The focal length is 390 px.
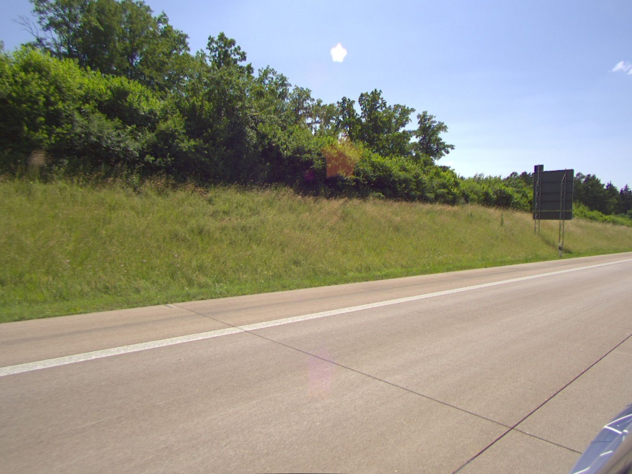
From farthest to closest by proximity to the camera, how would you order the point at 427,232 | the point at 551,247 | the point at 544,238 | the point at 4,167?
the point at 544,238, the point at 551,247, the point at 427,232, the point at 4,167

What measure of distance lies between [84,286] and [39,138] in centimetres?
804

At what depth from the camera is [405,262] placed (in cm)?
1857

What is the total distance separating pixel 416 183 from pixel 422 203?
3.97m

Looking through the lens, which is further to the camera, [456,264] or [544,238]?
[544,238]

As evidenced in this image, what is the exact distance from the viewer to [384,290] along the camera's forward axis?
408 inches

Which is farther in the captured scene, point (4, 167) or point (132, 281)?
point (4, 167)

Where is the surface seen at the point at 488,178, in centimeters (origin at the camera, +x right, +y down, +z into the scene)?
(2108, -690, 4865)

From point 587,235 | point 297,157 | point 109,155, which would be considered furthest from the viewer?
point 587,235

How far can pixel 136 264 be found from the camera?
11278mm

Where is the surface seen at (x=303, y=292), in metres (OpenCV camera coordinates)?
(-0.33, 1.32, 9.81)

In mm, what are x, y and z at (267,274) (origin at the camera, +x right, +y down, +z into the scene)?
(-1649, 1220, 13237)

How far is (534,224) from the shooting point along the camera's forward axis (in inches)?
1552

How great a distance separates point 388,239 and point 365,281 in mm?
9467

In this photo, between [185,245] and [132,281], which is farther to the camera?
[185,245]

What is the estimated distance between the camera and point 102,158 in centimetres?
1610

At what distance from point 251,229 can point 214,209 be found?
7.10 ft

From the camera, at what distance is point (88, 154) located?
613 inches

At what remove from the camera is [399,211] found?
87.2 feet

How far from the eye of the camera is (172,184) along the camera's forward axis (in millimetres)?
17597

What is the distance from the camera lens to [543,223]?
40261 mm

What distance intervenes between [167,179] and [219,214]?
3.08 metres

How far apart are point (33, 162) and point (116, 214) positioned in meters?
3.88
